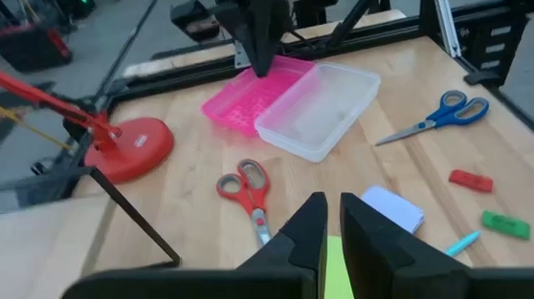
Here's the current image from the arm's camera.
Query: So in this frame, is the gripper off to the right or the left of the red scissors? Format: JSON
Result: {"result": "right"}
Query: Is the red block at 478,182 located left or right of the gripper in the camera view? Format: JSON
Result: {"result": "right"}
